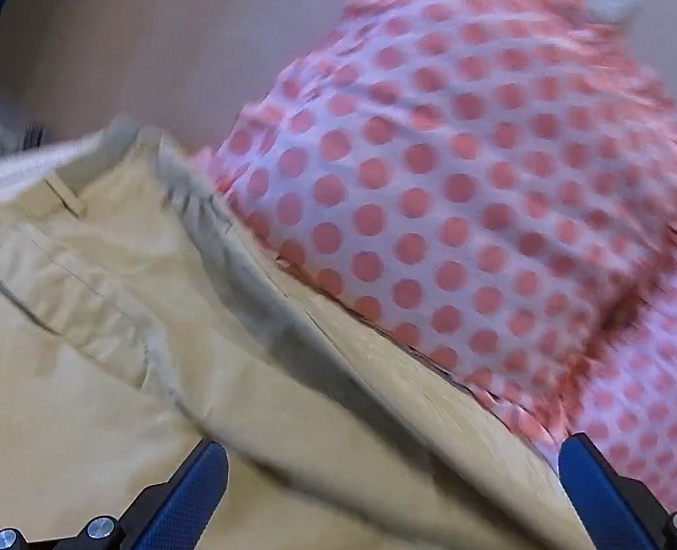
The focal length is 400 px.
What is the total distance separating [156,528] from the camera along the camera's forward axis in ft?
0.217

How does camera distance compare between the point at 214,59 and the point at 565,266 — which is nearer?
the point at 565,266

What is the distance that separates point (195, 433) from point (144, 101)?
47.5cm

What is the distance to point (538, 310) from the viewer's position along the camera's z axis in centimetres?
35.8

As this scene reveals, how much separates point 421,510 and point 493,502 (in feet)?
0.216

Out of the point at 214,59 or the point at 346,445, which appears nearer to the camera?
the point at 346,445

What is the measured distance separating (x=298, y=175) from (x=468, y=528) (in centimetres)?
31.1

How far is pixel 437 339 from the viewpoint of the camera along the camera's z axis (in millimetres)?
362

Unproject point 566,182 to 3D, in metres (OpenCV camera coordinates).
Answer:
(0.217, -0.097, 0.338)

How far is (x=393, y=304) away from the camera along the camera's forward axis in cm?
36.1

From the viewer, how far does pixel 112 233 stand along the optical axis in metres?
0.285

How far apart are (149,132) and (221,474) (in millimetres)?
491

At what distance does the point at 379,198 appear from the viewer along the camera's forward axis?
34.4cm

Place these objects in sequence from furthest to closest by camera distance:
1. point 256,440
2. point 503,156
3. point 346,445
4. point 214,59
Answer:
1. point 214,59
2. point 503,156
3. point 346,445
4. point 256,440

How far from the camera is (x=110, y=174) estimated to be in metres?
0.312

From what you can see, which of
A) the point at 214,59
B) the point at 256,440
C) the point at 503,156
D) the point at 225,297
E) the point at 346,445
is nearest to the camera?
the point at 256,440

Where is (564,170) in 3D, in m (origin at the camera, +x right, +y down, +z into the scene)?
(0.214, -0.109, 0.336)

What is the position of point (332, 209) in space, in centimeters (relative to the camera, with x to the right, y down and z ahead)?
(-0.6, -5.8, 34.9)

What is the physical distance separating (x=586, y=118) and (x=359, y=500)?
1.291 ft

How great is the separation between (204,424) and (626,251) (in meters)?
0.428

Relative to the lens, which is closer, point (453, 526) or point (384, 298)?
point (453, 526)

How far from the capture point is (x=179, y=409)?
8.03 inches

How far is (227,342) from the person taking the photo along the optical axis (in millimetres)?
260
